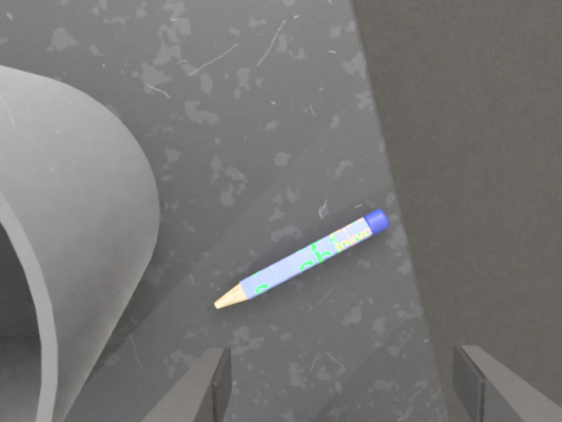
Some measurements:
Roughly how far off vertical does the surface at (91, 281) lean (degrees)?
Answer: approximately 1 deg
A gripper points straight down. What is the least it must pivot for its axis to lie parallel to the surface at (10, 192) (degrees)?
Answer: approximately 1 deg
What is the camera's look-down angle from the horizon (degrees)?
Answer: approximately 77 deg
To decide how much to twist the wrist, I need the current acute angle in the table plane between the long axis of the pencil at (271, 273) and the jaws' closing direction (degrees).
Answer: approximately 26 deg
